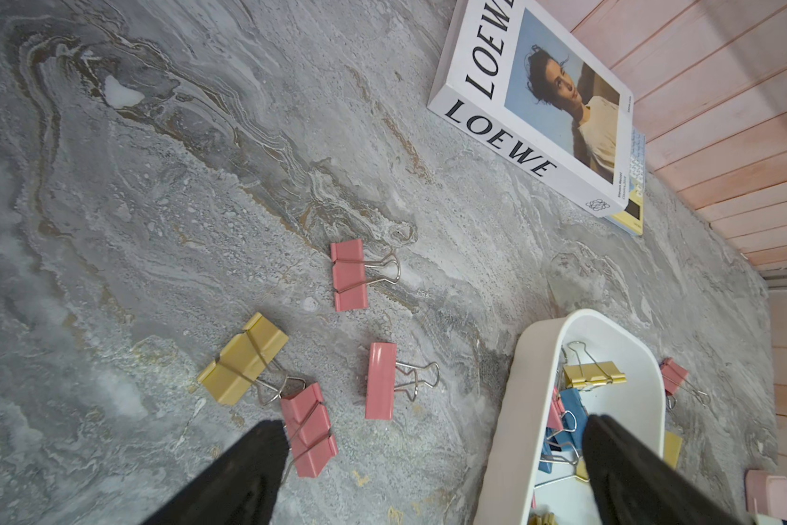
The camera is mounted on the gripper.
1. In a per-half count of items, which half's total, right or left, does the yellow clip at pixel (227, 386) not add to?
right
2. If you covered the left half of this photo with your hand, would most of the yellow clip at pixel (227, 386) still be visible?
no
